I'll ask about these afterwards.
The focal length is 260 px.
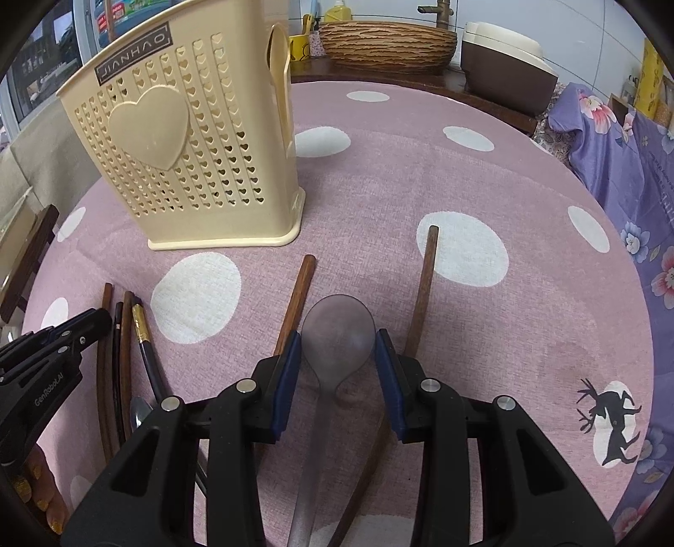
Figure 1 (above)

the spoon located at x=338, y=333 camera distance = 12.7 centimetres
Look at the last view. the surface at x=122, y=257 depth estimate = 17.3 centimetres
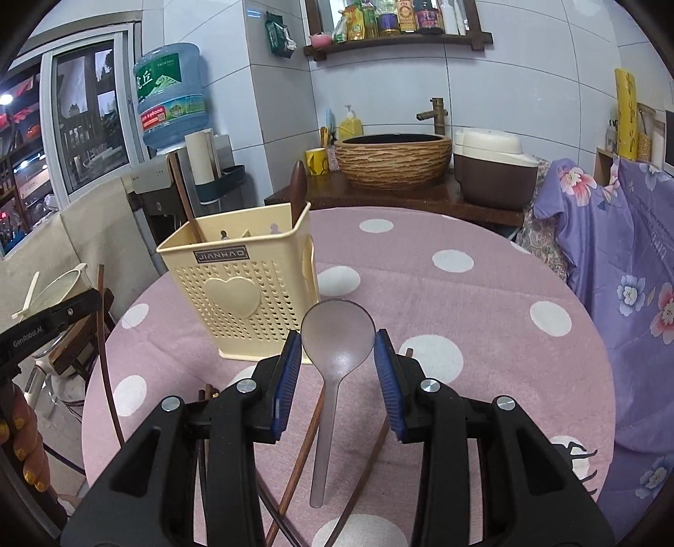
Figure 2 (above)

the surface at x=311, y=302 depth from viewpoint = 23.6 centimetres
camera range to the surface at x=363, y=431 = 19.5 centimetres
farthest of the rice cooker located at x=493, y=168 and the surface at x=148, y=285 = the surface at x=148, y=285
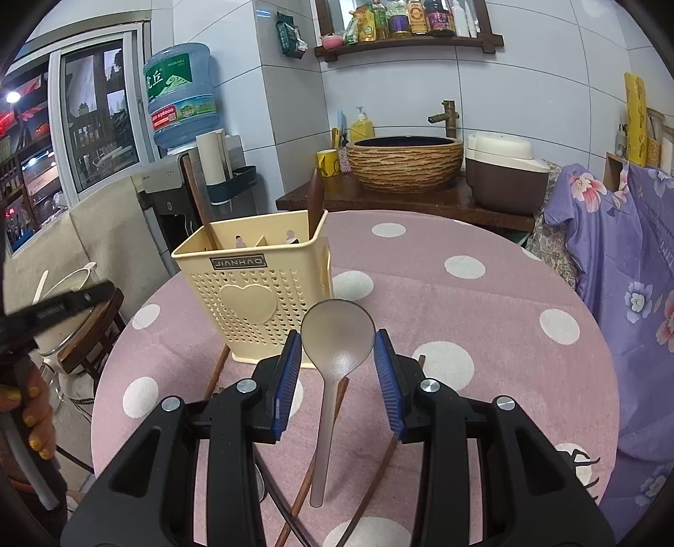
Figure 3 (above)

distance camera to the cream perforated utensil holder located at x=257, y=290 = 21.4 centimetres
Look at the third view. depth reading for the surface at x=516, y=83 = 60.7 centimetres
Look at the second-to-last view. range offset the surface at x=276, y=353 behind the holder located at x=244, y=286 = 5.6 centimetres
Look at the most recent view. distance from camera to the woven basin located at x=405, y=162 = 62.6 centimetres
